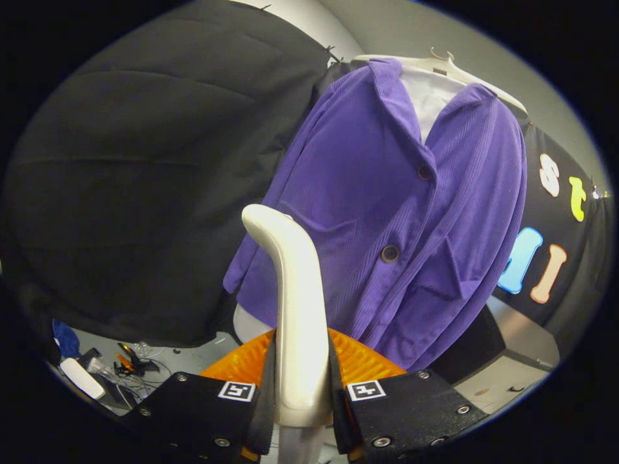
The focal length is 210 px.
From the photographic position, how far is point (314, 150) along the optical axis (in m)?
0.292

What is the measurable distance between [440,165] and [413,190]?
5.6cm

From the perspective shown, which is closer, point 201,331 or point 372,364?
point 372,364

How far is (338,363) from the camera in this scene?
0.283 feet

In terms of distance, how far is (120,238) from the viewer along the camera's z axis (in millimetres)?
521

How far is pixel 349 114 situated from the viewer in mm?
265

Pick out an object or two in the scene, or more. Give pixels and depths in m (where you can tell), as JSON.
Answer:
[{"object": "white mannequin torso", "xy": [431, 96]}, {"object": "garment steamer", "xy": [291, 303], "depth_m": 0.118}, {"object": "white hanger", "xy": [463, 72]}]

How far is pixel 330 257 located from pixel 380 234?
76 millimetres

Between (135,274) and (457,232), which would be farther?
(135,274)

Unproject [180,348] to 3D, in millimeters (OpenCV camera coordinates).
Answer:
(-701, 729, 823)

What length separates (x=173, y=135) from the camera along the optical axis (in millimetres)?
535

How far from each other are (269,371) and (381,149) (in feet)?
0.937

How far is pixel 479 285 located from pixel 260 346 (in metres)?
0.284

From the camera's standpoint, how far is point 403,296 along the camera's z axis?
219 millimetres

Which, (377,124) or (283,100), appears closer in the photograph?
(377,124)

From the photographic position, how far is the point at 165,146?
1.750ft

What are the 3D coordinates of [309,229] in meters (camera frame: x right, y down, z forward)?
(0.000, -0.004, 0.297)

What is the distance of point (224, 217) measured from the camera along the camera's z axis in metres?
0.839
